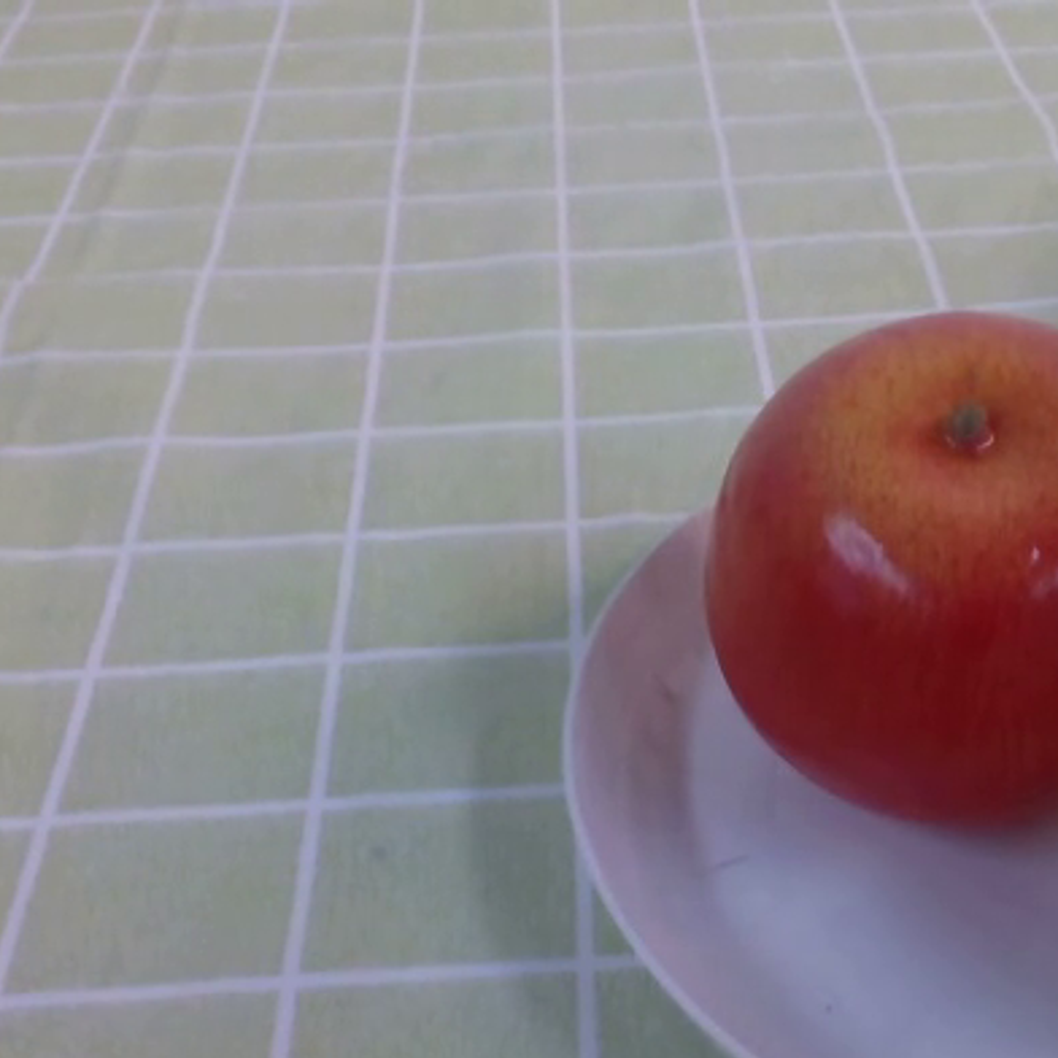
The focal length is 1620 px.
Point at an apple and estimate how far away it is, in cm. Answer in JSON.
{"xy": [959, 560], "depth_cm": 23.2}
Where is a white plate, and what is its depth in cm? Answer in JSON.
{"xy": [910, 983], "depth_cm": 25.8}
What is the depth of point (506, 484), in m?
0.369
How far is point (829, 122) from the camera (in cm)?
50.2
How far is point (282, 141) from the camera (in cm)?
51.0
